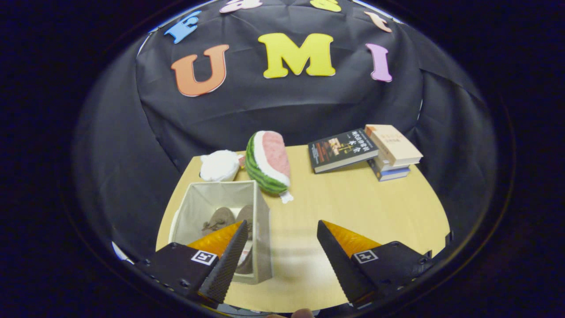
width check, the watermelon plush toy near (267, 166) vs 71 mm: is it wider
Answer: Yep
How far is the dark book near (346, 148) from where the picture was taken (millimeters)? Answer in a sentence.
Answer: The dark book near (346, 148) is at a depth of 523 mm.
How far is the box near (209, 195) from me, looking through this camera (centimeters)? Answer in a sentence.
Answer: The range from the camera to the box near (209, 195) is 37.2 cm.
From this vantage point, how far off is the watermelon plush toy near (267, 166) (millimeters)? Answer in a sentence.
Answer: The range from the camera to the watermelon plush toy near (267, 166) is 429 mm.
